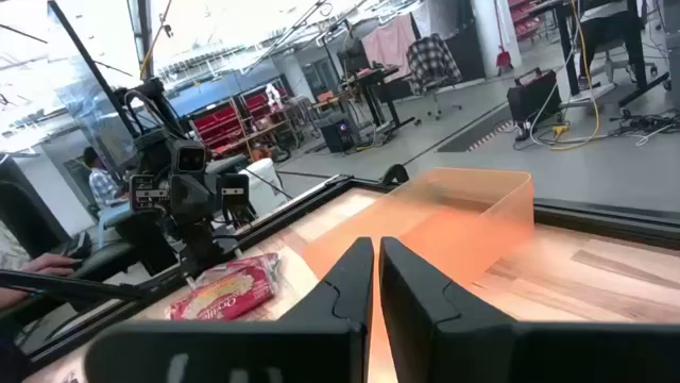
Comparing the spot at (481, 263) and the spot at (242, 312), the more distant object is the spot at (242, 312).
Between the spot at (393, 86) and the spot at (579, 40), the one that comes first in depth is the spot at (579, 40).
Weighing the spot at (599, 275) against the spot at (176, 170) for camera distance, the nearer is the spot at (599, 275).
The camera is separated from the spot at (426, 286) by 7.1cm.
